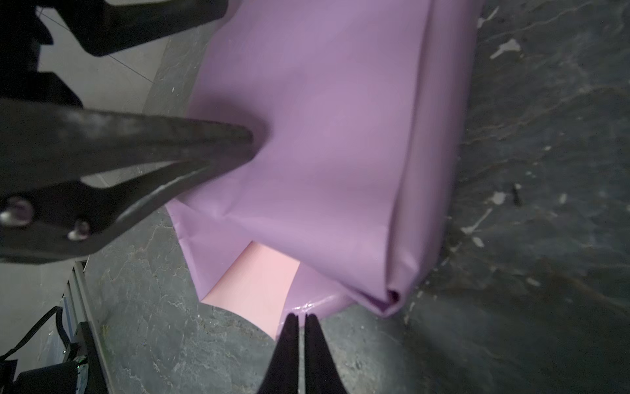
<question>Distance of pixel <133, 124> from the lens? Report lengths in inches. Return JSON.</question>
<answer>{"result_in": 2.3}</answer>
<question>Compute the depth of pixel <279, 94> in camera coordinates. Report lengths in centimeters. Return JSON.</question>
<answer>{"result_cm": 8.4}</answer>
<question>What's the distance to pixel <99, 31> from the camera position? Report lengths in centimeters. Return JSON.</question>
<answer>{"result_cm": 10.6}</answer>
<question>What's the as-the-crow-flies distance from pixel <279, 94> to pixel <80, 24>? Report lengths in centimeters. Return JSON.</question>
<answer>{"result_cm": 10.3}</answer>
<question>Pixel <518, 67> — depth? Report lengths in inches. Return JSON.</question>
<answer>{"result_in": 4.1}</answer>
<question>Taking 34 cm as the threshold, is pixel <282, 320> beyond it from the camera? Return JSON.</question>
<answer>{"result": false}</answer>
